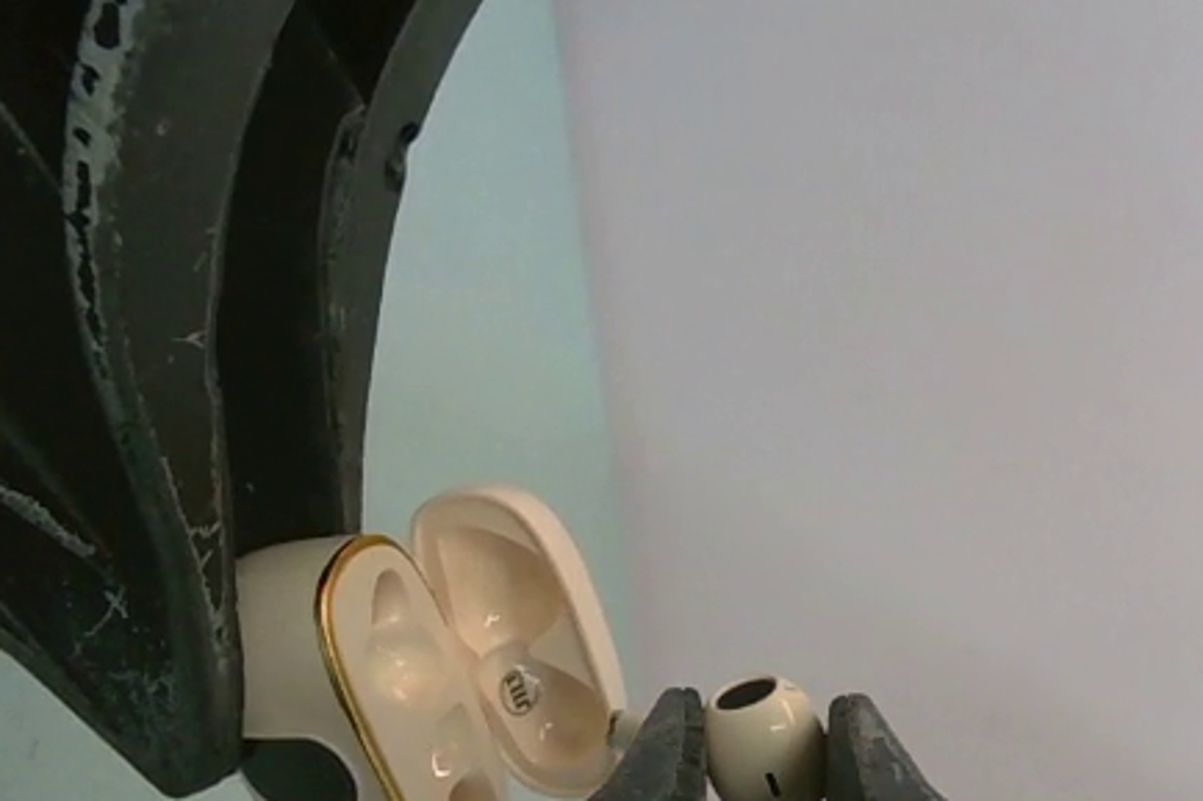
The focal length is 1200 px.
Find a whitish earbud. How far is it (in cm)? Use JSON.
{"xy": [766, 741], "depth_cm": 13.8}
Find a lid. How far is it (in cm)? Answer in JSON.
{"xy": [497, 552], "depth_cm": 16.4}
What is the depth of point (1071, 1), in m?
0.77
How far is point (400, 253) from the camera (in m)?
0.64
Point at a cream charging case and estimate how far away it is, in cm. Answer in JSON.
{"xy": [431, 672], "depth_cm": 16.0}
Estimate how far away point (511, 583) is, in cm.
16.6
